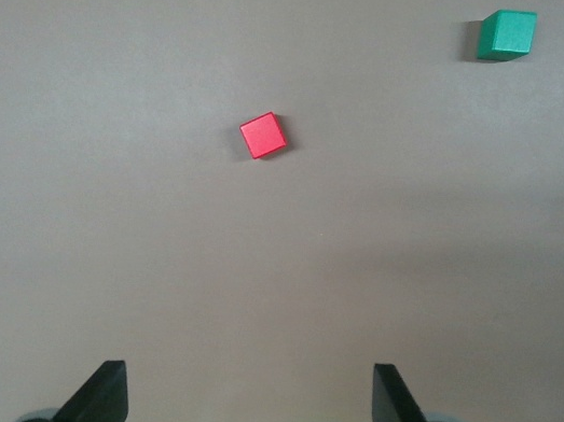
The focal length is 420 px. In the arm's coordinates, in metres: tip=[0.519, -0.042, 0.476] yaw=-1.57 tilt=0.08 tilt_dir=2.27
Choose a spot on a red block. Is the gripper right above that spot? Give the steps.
Red block: at (263, 135)
Going straight down, the gripper lands at: (290, 228)
Offset right in the image: about -0.033 m
Offset up in the image: about 0.134 m
Image right, in the arm's axes = (cos(yaw), sin(yaw)) = (cos(-1.57), sin(-1.57)) = (0.001, -1.000)
Image up, in the arm's axes = (-sin(yaw), cos(yaw)) = (1.000, 0.001)
Move = offset right * image right + offset up * image up = -0.033 * (0.001, -1.000) + 0.134 * (1.000, 0.001) = (0.134, 0.033) m
Goal = tip + move = (0.519, -0.042) + (0.134, 0.033) = (0.653, -0.009) m
Distance to move = sqrt(0.134^2 + 0.033^2) = 0.138 m
Lined up (within 0.02 m)? 0.138 >= 0.02, so no
